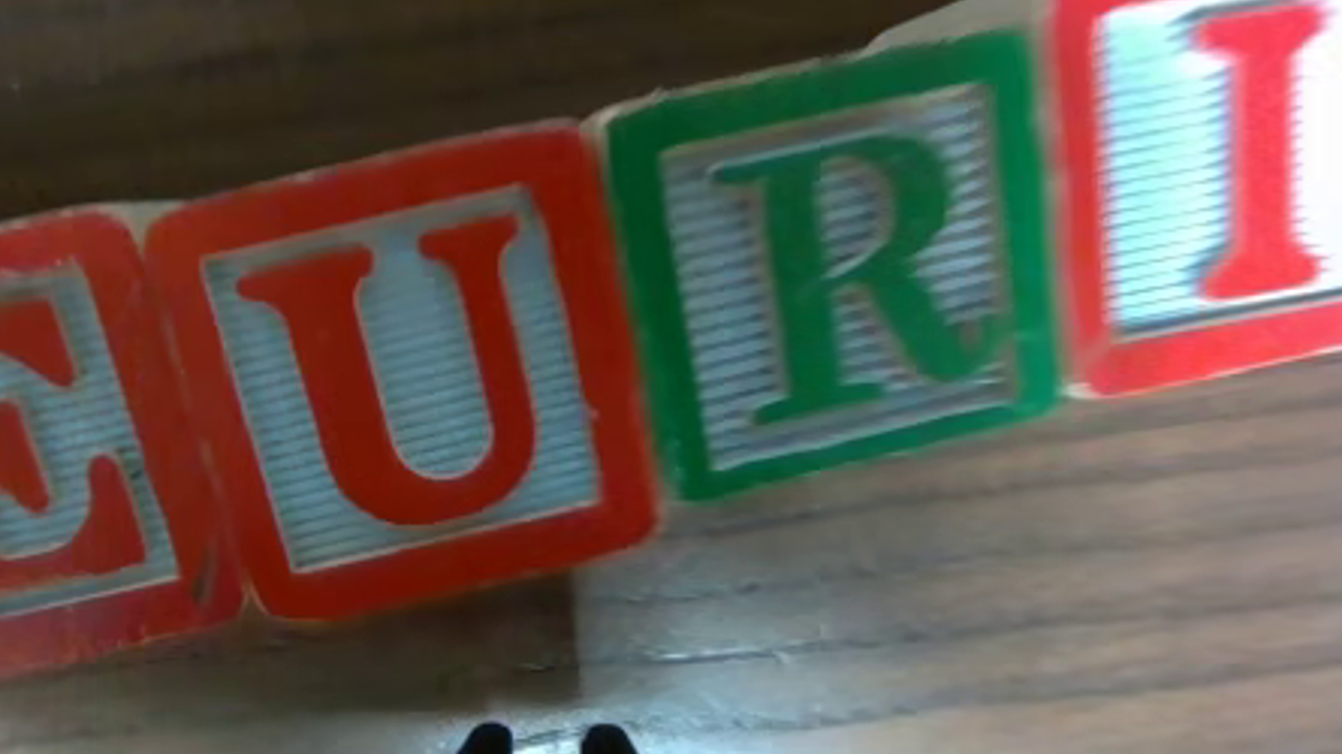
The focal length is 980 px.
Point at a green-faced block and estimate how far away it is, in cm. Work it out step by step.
Position in the image: (827, 203)
Opposite edges: (639, 304), (1044, 227)
Apparent span = √((1044 − 639)² + (304 − 227)²) = 412 px
True span ≈ 2.9 cm
Depth = focal length × true span / apparent span = 980 × 2.9 / 412 = 6.9 cm
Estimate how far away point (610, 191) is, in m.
0.065
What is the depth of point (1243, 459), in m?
0.106
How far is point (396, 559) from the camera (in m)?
0.070
